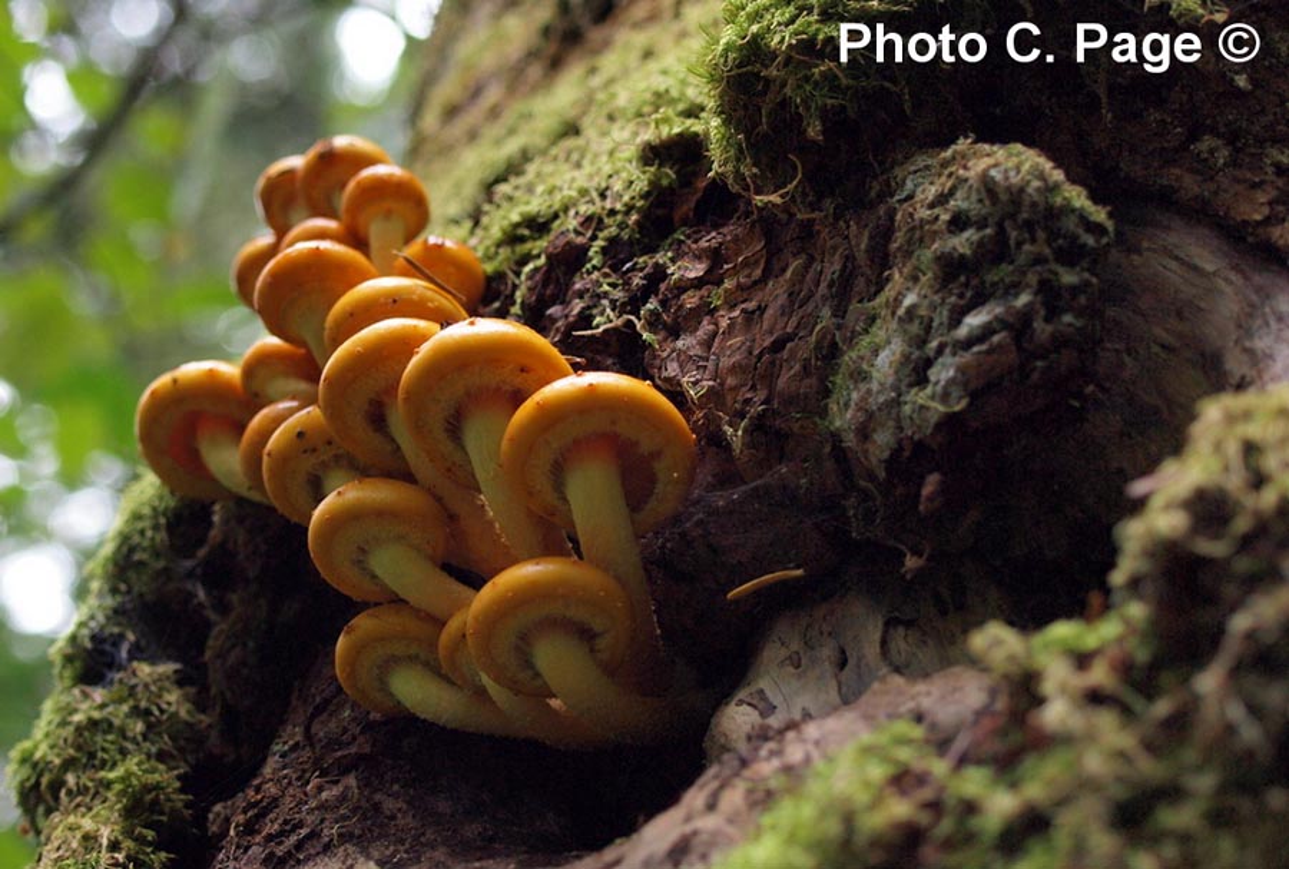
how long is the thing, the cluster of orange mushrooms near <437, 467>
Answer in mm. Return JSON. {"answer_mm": 148}
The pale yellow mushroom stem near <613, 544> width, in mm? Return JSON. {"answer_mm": 11}
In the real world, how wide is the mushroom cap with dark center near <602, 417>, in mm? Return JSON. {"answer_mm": 39}
